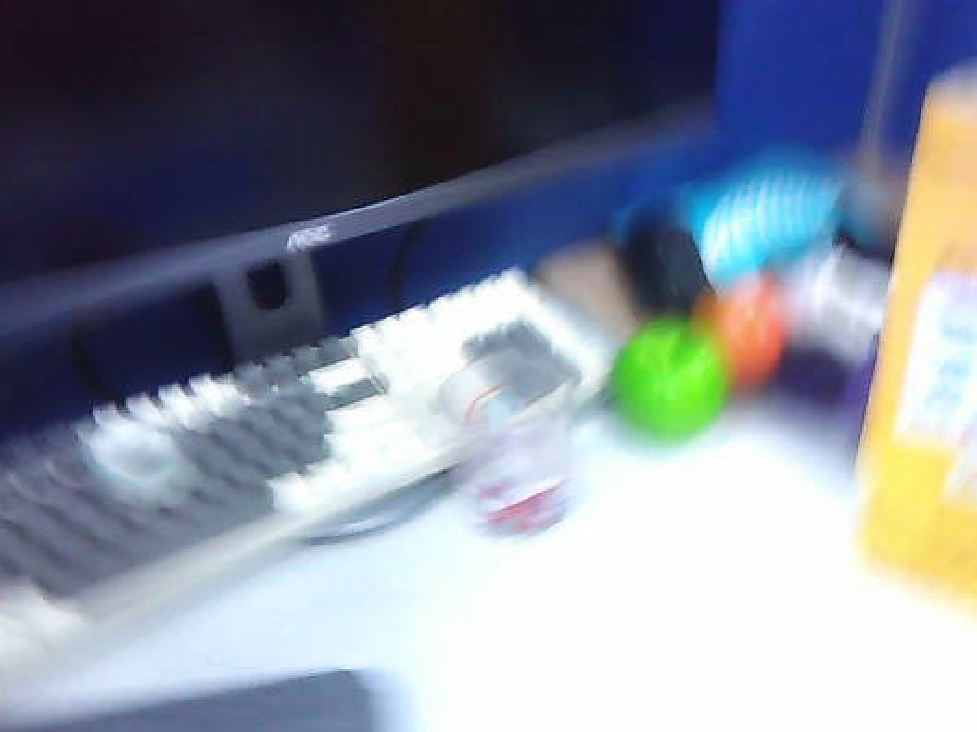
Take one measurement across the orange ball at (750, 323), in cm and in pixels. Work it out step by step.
Actual size ≈ 6.7 cm
Edge pixels: (730, 287), (775, 367)
Size in the image = √((775 - 730)² + (367 - 287)²) = 92 px
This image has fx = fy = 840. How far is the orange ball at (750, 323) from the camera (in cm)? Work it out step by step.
Depth = focal length · actual size / size in the image = 840 · 6.7 / 92 = 61.2 cm
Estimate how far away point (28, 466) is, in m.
0.497
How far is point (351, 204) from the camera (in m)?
0.471
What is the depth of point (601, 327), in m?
0.669
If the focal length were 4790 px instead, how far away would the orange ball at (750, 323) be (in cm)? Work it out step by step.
Depth = focal length · actual size / size in the image = 4790 · 6.7 / 92 = 348.8 cm
